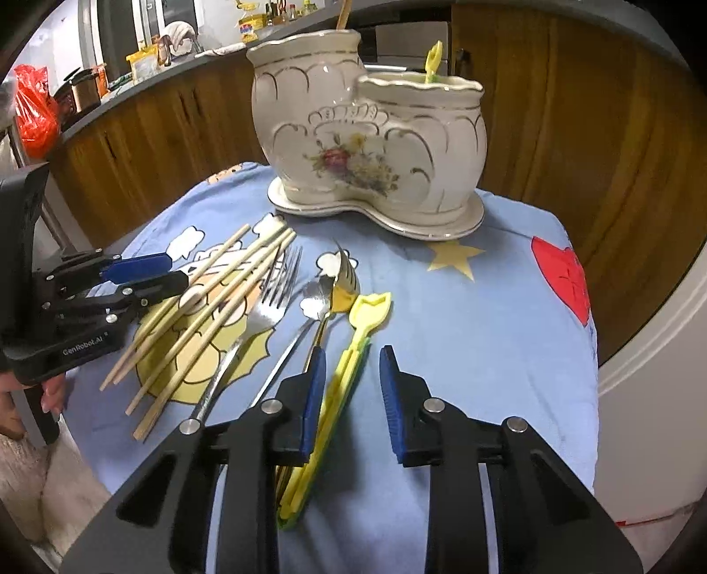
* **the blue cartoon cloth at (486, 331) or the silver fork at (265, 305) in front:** blue cartoon cloth
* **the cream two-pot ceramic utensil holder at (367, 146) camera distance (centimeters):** 14.8
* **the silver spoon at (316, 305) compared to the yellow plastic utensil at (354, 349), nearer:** yellow plastic utensil
